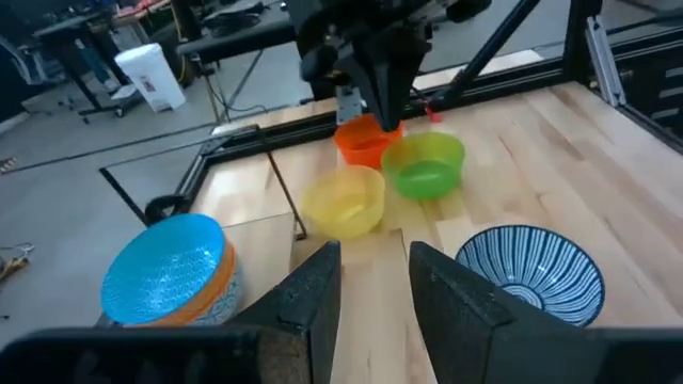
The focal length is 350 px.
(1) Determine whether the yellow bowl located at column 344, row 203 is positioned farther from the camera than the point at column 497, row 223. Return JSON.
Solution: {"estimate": true}
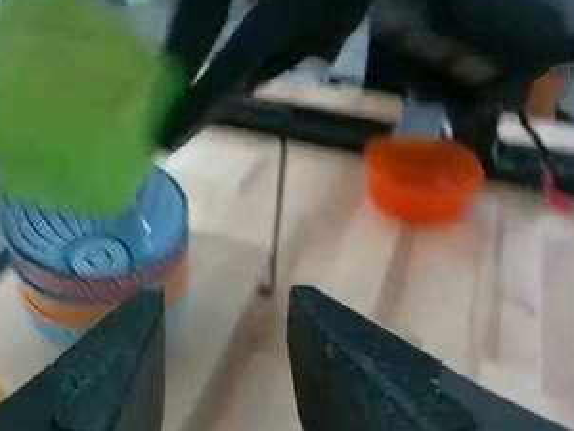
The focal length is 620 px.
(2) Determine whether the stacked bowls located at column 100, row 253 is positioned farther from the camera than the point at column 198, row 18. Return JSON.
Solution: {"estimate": true}
